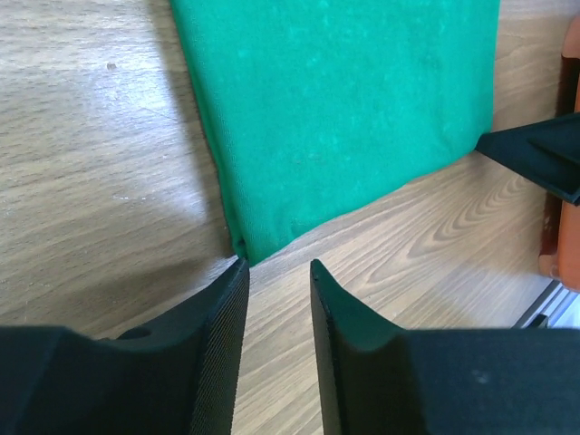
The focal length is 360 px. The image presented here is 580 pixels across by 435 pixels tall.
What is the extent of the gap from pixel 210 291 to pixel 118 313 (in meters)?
0.058

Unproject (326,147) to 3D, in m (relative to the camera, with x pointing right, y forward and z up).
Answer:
(0.017, 0.178, 0.037)

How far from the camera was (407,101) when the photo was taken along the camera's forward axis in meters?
0.211

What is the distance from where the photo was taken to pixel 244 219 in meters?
0.156

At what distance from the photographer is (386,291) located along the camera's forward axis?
0.832 ft

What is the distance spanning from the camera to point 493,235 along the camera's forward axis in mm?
357

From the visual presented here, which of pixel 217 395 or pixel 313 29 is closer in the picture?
pixel 217 395

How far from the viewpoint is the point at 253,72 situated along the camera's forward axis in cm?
14.7

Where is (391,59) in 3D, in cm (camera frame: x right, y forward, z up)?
(5.6, 19.8, 9.1)

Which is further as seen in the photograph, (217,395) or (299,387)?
(299,387)

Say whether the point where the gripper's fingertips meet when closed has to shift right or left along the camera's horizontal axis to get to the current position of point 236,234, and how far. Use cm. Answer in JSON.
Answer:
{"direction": "left", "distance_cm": 1.9}

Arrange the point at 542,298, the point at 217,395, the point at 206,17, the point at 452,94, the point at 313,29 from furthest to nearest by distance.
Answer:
1. the point at 542,298
2. the point at 452,94
3. the point at 313,29
4. the point at 206,17
5. the point at 217,395

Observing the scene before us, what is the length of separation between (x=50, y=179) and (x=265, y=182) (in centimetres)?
8.1

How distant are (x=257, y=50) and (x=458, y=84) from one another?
0.159m

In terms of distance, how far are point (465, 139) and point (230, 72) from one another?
0.197m

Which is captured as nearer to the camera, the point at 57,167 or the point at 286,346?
the point at 57,167

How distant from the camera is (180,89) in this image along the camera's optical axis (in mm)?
140

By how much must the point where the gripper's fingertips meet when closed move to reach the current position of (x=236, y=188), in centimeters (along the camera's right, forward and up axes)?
(-1.8, 0.3, 3.3)

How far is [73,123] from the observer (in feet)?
0.393

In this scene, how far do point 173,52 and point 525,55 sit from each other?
1.136 ft

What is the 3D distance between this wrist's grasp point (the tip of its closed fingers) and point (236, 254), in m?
0.026

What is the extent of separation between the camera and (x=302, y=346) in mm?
209

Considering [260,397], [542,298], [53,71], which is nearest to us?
[53,71]

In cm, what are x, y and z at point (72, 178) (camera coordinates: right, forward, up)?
(-7.7, 12.3, 1.5)

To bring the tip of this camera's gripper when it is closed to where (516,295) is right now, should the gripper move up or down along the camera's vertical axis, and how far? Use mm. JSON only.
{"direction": "down", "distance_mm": 72}

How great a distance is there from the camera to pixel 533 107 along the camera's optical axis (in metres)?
0.368

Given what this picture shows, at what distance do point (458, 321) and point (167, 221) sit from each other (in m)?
0.302
